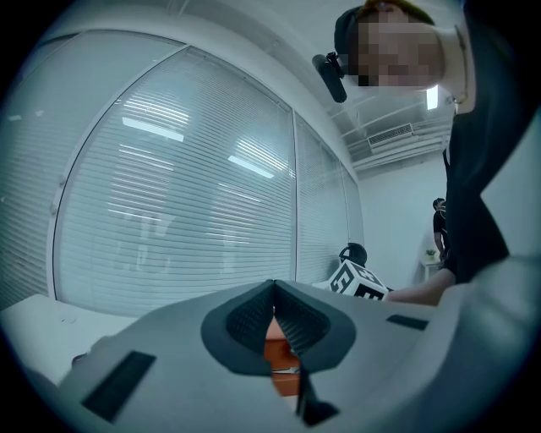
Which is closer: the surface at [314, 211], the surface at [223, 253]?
The surface at [223, 253]
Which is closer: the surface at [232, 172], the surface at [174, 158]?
The surface at [174, 158]
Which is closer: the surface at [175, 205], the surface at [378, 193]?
The surface at [175, 205]
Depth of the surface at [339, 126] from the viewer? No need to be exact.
About 81 in
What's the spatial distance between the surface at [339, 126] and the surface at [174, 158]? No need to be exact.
About 112 in
